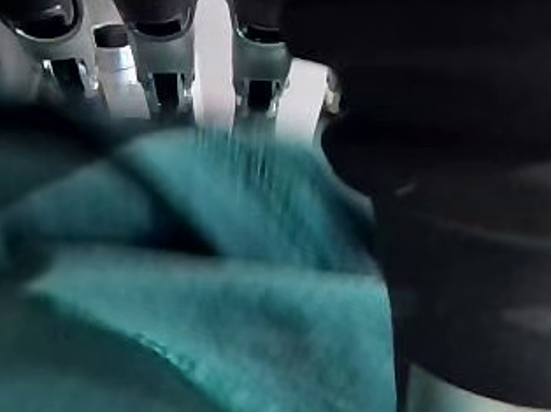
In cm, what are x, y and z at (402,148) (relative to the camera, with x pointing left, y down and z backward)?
(-1.5, -0.7, -6.3)

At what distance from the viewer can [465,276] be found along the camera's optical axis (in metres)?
0.064

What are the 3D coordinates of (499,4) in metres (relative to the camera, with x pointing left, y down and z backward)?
(-0.021, -0.019, -0.051)

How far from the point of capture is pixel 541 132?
0.056m

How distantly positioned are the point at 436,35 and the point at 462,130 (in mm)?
11

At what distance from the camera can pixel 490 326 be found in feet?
0.213

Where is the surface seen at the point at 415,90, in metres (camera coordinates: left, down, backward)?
(-0.016, -0.013, -0.061)

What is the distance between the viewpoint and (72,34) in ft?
0.452

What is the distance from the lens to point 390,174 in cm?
6.4

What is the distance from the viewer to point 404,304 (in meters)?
0.067

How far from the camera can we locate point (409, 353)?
2.73 inches

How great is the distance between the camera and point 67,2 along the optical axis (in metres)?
0.129

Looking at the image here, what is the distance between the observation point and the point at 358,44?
6.1cm
